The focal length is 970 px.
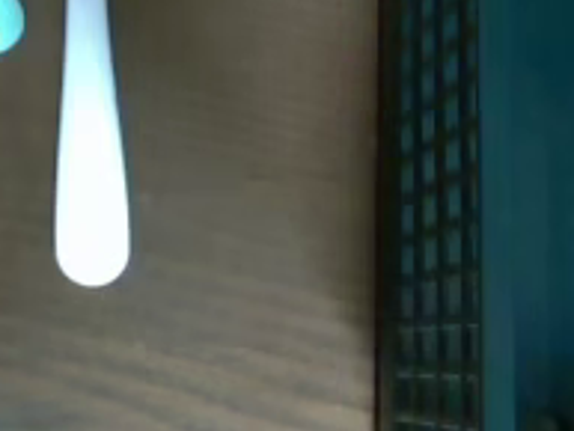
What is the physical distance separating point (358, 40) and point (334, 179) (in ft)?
0.16

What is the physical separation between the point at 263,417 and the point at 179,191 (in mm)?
71

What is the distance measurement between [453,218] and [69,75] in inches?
4.68

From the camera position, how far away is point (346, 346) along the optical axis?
310mm

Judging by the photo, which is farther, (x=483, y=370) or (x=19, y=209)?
(x=19, y=209)

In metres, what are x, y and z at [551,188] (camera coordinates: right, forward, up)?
(0.083, 0.341, 0.010)

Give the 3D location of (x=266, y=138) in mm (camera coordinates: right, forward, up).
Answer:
(-7, 312, 25)

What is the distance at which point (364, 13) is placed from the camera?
1.082 feet

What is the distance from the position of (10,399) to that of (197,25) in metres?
0.13

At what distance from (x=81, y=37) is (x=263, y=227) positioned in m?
0.08

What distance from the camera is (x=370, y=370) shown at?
312mm

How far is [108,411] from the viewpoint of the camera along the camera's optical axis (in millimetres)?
283

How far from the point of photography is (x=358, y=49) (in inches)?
12.88

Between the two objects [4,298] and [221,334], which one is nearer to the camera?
[4,298]

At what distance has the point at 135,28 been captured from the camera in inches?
11.89

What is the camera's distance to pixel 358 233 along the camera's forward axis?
317 millimetres

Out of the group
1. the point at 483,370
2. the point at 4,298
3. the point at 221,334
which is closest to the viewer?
the point at 483,370

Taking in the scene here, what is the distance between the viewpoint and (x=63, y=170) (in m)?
0.29

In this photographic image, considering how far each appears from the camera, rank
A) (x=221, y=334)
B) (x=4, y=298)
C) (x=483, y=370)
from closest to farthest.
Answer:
(x=483, y=370) < (x=4, y=298) < (x=221, y=334)

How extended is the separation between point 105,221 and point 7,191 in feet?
0.10

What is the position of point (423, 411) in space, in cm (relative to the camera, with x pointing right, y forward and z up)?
(3.4, 27.6, -5.1)

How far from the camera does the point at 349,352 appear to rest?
0.31 metres
